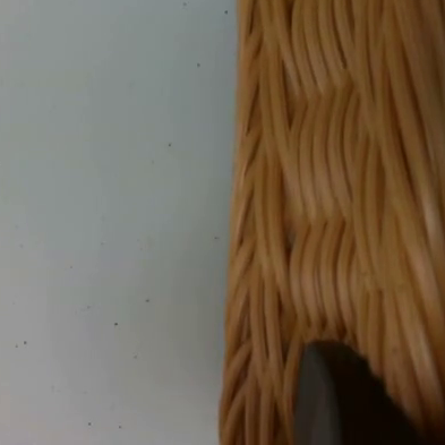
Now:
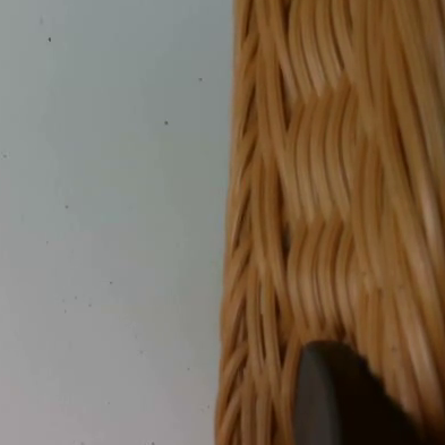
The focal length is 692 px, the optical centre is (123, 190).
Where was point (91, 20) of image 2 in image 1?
out of view
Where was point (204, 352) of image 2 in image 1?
[90, 247]
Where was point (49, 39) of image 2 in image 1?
out of view
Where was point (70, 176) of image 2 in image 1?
out of view
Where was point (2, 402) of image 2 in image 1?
out of view
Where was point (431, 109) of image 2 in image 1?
moved
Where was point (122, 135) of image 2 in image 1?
out of view
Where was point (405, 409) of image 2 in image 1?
on the gripper
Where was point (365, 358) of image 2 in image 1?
on the gripper
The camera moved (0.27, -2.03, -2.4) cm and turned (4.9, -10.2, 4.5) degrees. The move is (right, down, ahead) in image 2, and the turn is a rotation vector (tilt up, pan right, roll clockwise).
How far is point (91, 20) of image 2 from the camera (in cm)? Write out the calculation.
Match in image 1: out of view, so can't triangulate
Depth ≈ 25.1 cm
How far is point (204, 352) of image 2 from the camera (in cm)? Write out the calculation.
Match in image 1: (90, 247)
Lens distortion: small
Corrected for the turn = (90, 247) rotated by (-4.9, 10.2, -4.5) degrees = (221, 306)
Disparity in y = 306 - 352 = -46 px
Pixels from centre = 306 - 190 = 116 px
Depth = (focal length × move down - pixels from centre × move ahead) / disparity = (692 × (-2.03) - 116 × (-2.4)) / (-46) = (-1404.76 - (-278.4)) / (-46) = -1126.36 / (-46) = 24.5 cm
